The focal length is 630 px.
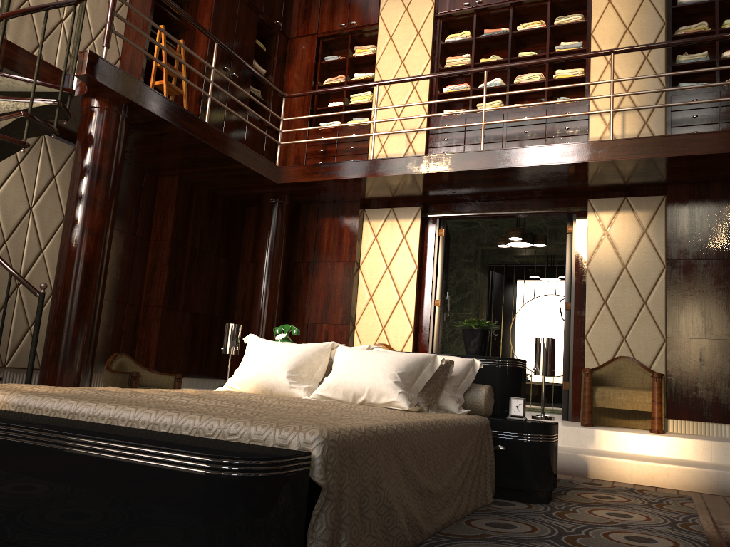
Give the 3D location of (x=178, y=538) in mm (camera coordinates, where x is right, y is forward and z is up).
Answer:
(-379, 1285, -538)

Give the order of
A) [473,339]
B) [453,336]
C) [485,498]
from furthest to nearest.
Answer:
[453,336], [473,339], [485,498]

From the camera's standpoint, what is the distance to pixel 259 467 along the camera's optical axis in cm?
130

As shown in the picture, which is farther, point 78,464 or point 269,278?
point 269,278

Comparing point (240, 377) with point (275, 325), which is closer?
point (240, 377)

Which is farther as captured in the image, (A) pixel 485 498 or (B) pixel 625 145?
(B) pixel 625 145

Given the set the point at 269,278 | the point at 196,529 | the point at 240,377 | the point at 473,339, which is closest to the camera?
the point at 196,529

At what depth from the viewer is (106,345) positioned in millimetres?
5344

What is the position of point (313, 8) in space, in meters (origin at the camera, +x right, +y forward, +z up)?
(-0.57, 7.02, 2.95)

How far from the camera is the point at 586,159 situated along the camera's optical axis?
4.70m

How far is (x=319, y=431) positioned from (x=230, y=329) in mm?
2354

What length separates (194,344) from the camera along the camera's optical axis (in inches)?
236

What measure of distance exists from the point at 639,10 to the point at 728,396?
3.31 m

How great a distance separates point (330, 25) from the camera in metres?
6.89

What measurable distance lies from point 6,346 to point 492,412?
11.4 feet

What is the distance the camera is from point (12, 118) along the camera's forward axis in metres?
3.61

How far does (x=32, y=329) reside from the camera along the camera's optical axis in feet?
15.5

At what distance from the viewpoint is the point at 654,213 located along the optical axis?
513 cm

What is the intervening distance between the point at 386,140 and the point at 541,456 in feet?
13.4

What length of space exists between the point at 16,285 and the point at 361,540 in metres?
3.99

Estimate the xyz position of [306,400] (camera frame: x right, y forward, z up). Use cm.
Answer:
(-23, 254, -51)

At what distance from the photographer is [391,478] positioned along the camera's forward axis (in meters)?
1.78

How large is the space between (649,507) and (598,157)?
2613 mm
